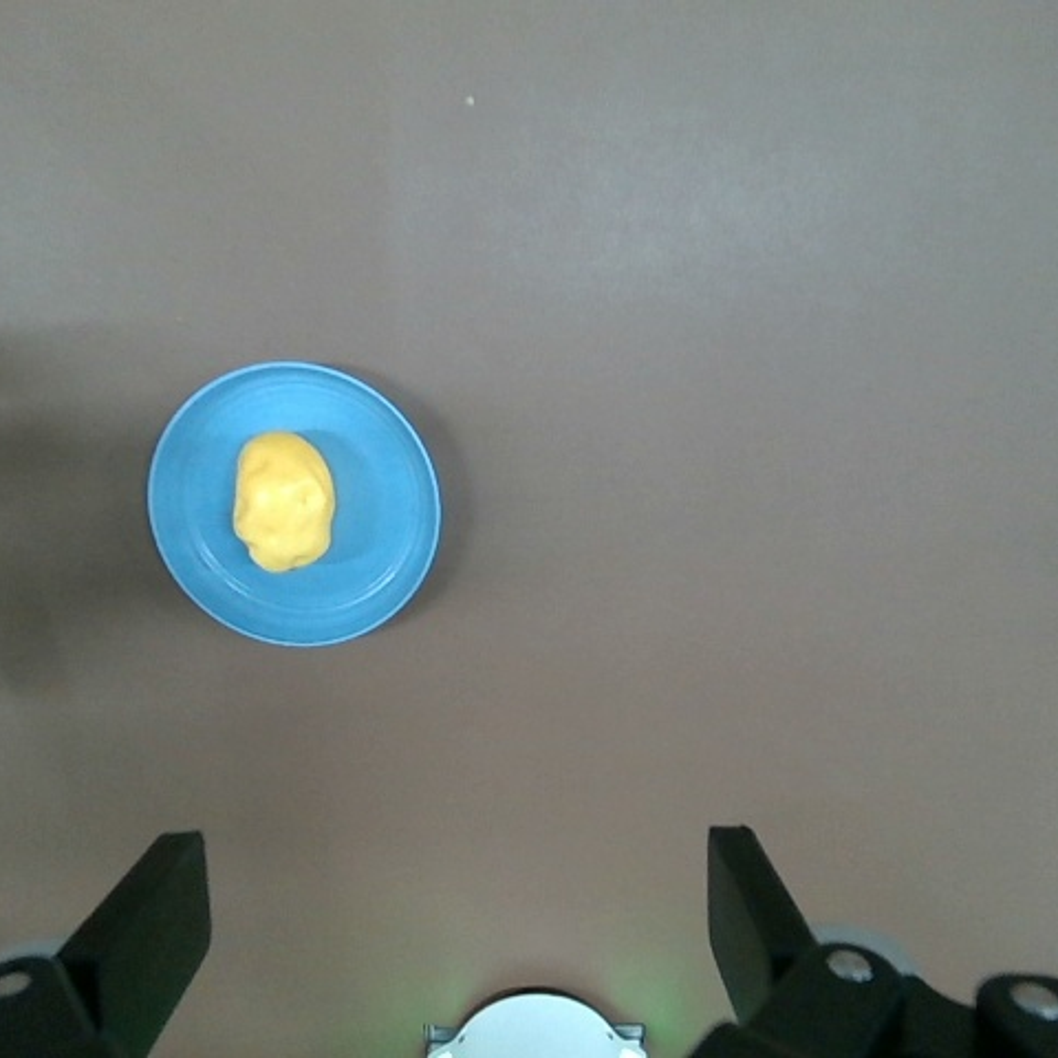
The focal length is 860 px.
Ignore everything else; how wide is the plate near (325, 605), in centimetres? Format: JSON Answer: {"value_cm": 19.9}
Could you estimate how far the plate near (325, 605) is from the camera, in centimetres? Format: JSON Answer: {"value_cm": 61.1}
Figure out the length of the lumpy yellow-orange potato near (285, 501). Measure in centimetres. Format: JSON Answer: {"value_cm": 9.0}
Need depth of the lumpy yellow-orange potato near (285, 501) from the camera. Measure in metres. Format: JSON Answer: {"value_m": 0.550}
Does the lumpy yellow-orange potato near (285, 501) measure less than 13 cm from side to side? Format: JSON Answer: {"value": true}
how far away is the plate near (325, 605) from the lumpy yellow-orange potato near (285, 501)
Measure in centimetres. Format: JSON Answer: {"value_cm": 9.5}
